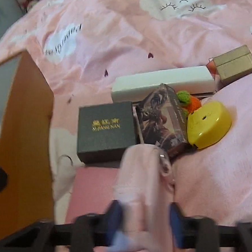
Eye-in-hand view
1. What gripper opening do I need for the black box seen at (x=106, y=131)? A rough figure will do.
3 inches.
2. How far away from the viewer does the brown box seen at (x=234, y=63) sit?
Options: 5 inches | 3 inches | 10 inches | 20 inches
10 inches
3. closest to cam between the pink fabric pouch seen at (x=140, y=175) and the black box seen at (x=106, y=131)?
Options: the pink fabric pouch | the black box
the pink fabric pouch
